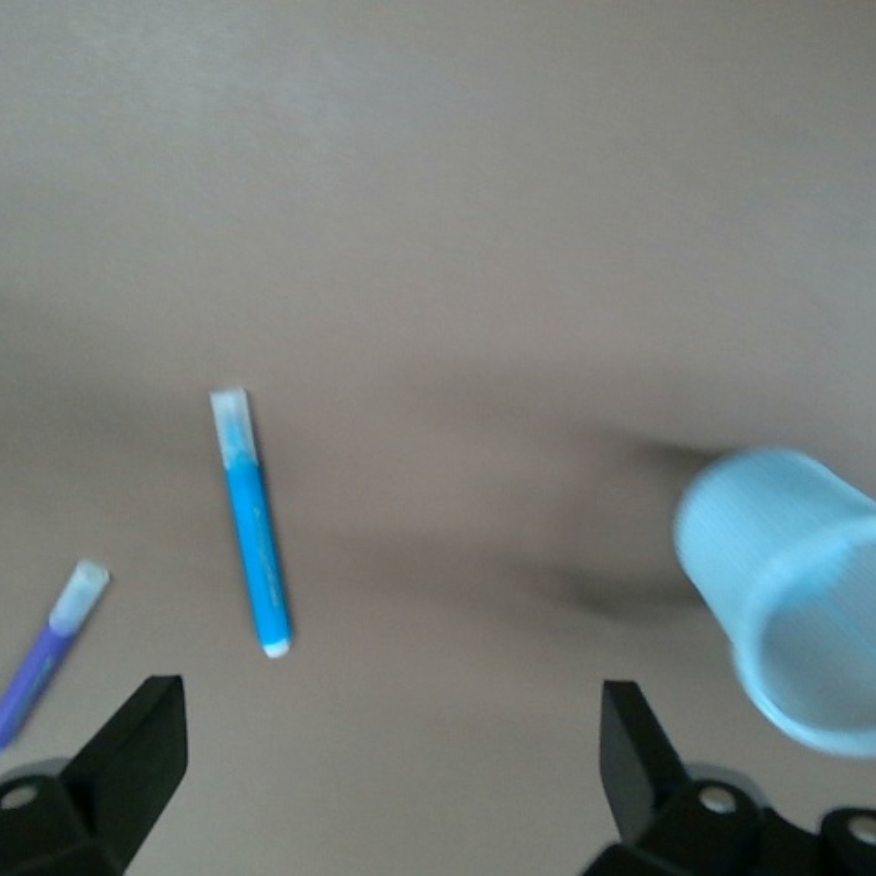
Which way would a fan aimed from the marker at (x=88, y=579) at the pale blue cup at (x=867, y=621) push the air, left or right as seen by the camera? Format: JSON
=> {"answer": "right"}
If the gripper pulled the marker at (x=88, y=579) sideways toward itself, which way would the marker at (x=88, y=579) slide, right or left, from the camera's view? Format: JSON
=> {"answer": "right"}
